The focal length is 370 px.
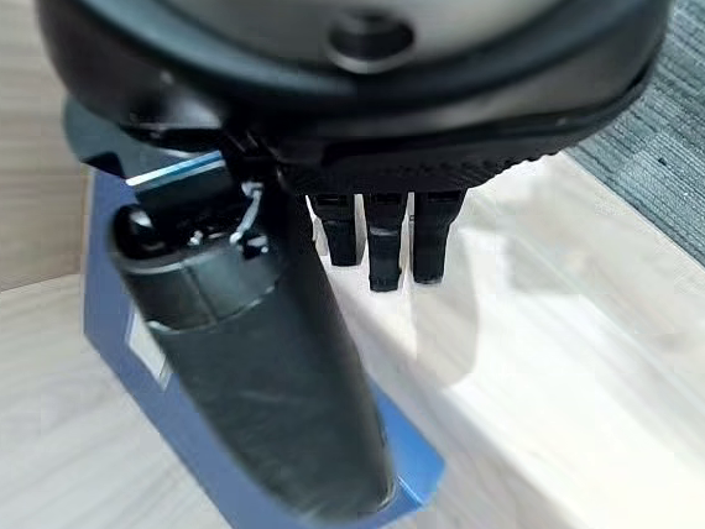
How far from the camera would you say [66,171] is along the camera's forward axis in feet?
1.056

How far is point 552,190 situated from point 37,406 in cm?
39.5

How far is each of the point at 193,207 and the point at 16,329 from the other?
0.396 meters

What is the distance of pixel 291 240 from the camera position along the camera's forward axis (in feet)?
0.208

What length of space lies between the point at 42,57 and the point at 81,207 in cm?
13.8

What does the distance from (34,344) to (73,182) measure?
0.486 ft

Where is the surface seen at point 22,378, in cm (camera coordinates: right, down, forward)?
(-27.5, 9.6, 31.0)

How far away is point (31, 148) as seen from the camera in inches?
11.39

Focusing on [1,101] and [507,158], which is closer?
[507,158]

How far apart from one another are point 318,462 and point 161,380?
0.896 feet

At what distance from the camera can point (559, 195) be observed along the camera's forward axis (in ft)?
0.515

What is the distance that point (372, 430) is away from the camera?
0.276 feet

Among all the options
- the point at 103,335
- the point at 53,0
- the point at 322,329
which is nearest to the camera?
the point at 53,0

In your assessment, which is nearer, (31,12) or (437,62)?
(437,62)

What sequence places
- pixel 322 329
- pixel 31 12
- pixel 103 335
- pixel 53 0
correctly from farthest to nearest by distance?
pixel 103 335 → pixel 31 12 → pixel 322 329 → pixel 53 0

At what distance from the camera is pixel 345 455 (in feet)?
0.264

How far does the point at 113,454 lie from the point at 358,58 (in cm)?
36.9

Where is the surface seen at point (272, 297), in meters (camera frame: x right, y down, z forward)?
(-0.013, 0.005, 0.060)

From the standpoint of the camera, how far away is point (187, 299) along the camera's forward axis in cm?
5.7

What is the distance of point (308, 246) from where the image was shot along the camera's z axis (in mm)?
69

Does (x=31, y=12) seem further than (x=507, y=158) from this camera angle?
Yes

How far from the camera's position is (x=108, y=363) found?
1.144 ft

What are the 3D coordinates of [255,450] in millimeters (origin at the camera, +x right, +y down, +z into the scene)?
(-20, 38, 74)
